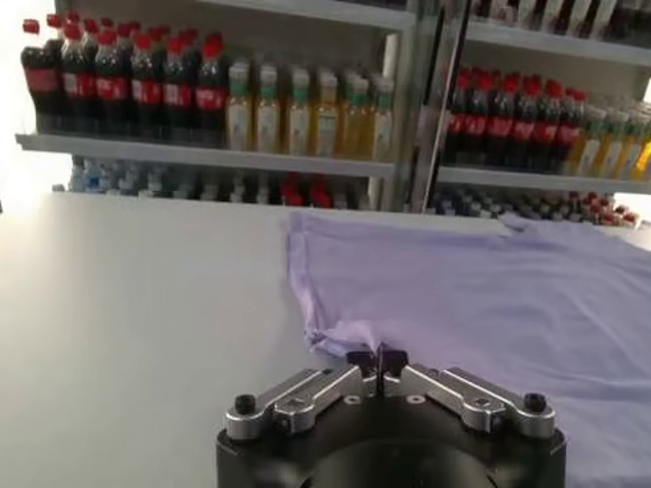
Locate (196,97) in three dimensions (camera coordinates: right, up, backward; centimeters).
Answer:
(-30.1, 34.4, -105.1)

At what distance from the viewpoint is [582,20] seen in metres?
1.10

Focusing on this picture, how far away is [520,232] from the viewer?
63.2cm

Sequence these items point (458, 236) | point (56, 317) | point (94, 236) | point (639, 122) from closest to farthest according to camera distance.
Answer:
1. point (56, 317)
2. point (94, 236)
3. point (458, 236)
4. point (639, 122)

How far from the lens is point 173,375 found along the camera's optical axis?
31.9 centimetres

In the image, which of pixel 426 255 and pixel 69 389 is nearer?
pixel 69 389

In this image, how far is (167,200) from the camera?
0.59 metres

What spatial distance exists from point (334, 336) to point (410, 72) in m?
0.89

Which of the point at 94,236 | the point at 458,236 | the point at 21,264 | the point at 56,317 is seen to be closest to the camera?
the point at 56,317

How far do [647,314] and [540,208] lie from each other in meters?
1.03

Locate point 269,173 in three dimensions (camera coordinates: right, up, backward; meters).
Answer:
(-0.165, 0.212, -1.329)

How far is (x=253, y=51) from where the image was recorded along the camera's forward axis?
1.26 m

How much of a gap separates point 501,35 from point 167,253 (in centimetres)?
98.3

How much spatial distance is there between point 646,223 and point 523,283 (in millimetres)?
1218

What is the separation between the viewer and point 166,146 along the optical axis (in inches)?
41.49

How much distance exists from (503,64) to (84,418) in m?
1.51

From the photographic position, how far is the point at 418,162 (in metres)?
1.06

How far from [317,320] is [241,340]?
0.223ft

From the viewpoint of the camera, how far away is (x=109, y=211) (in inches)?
21.51

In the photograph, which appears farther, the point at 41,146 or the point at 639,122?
the point at 639,122

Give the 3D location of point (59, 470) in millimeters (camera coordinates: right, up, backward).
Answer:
(-149, -127, -249)

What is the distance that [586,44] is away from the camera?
1.09 meters

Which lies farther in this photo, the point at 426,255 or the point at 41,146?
the point at 41,146
